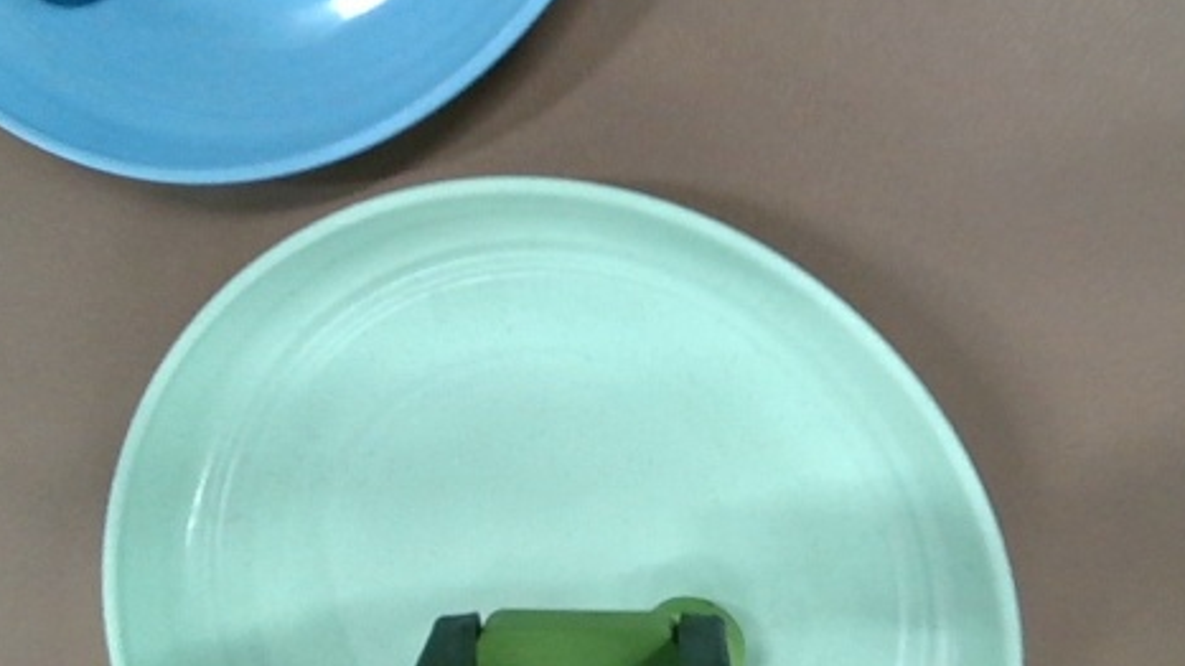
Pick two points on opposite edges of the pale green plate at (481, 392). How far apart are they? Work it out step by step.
True size ≈ 18.5 cm
Edges: (116, 485), (973, 474)
Apparent size = √((973 - 116)² + (485 - 474)²) = 857 px
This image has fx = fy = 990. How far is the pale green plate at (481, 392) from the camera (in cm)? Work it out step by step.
Distance = focal length · true size / apparent size = 990 · 18.5 / 857 = 21.4 cm
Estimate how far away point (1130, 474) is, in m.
0.208
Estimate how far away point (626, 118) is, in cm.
21.8
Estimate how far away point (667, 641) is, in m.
0.154
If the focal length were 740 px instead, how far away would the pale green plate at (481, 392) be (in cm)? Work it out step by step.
Distance = focal length · true size / apparent size = 740 · 18.5 / 857 = 16.0 cm
